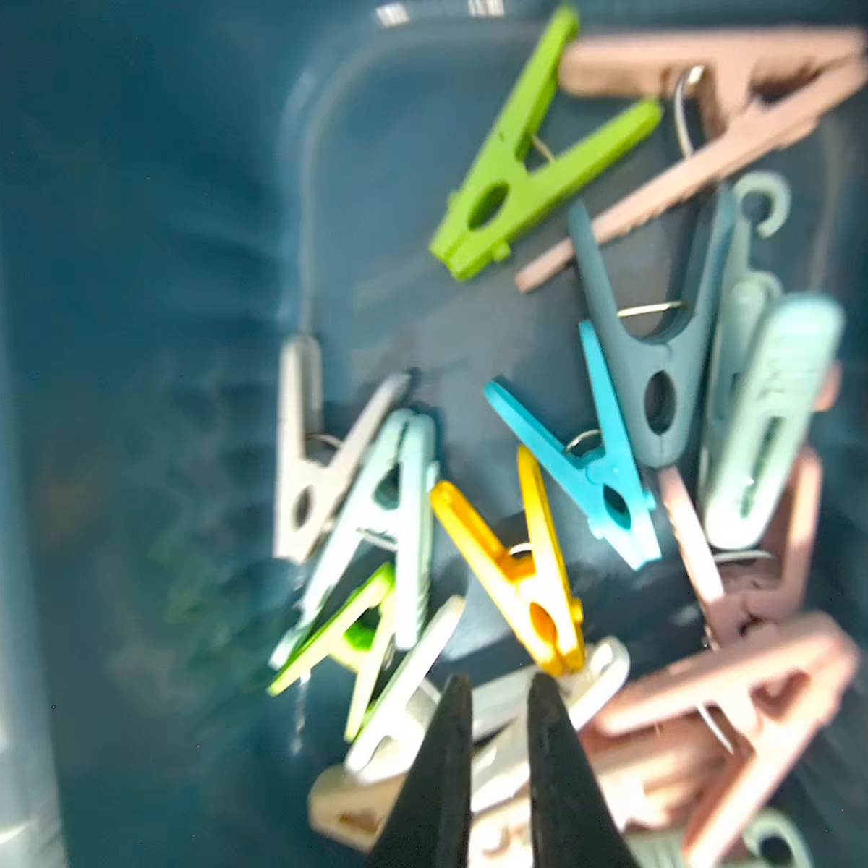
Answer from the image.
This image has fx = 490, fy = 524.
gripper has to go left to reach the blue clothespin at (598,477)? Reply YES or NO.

NO

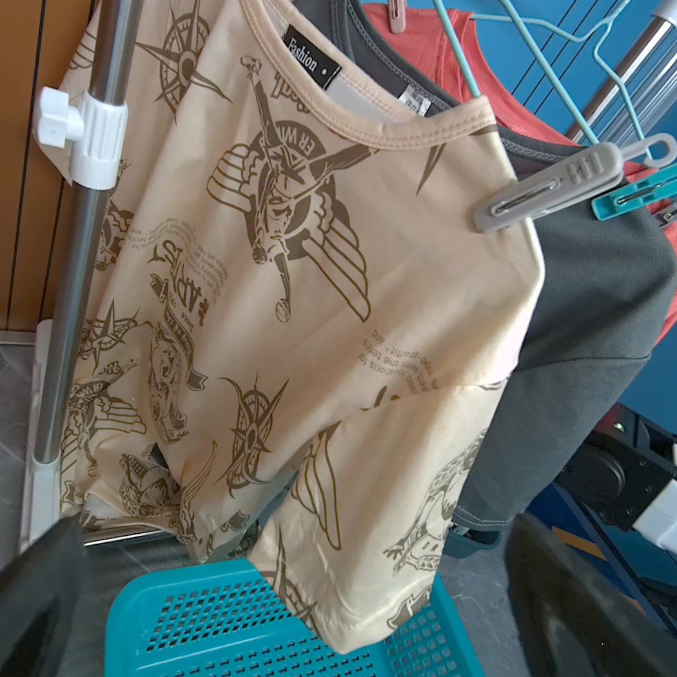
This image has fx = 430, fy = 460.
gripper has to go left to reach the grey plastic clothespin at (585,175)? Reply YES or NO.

NO

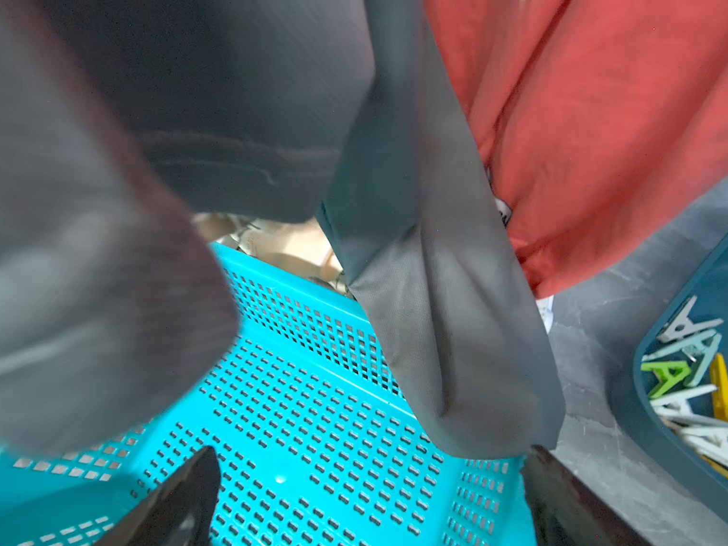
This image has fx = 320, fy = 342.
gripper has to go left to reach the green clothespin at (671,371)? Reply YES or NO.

NO

